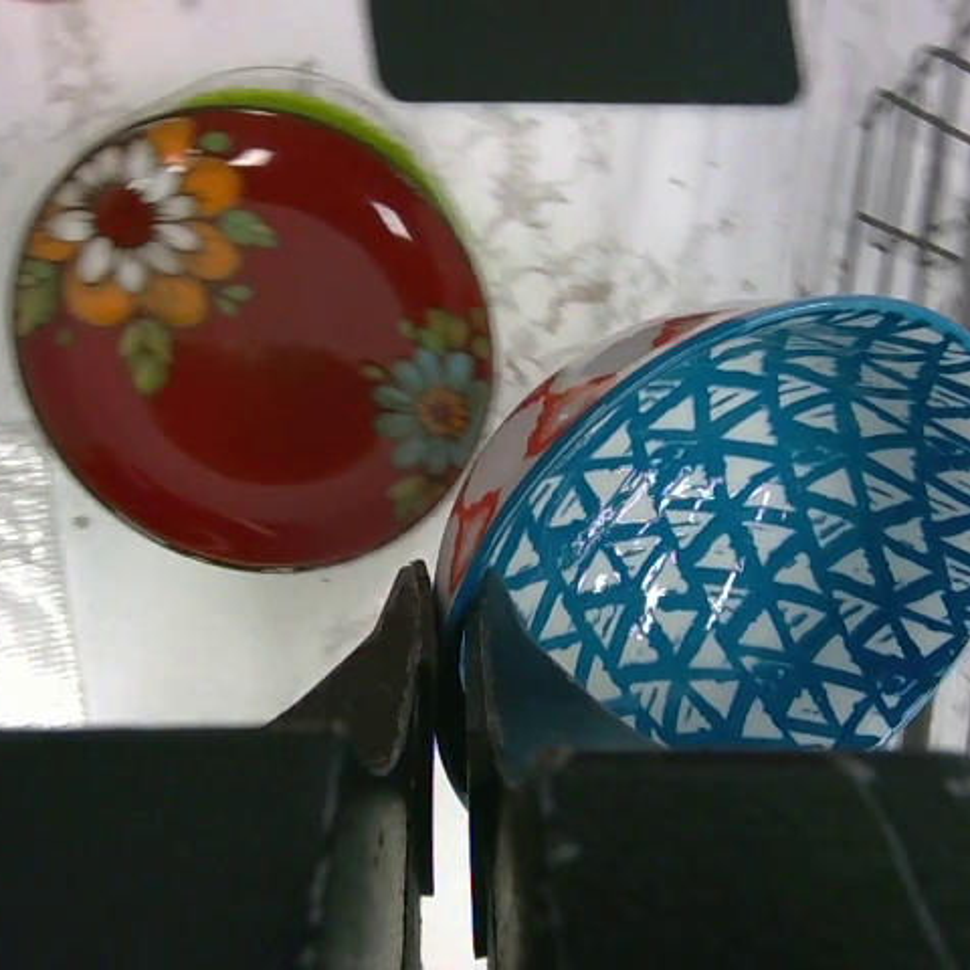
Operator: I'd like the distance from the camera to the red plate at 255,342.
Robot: 27.1 cm
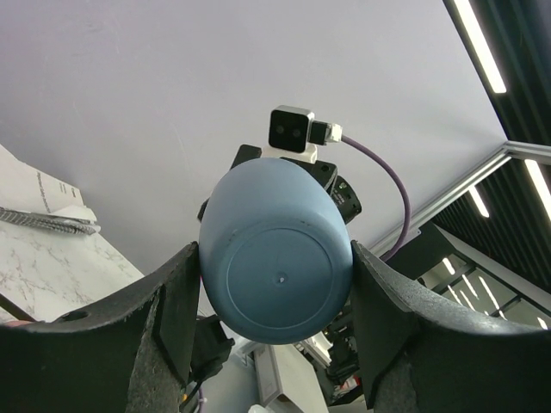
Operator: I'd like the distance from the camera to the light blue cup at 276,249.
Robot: 11.5 cm
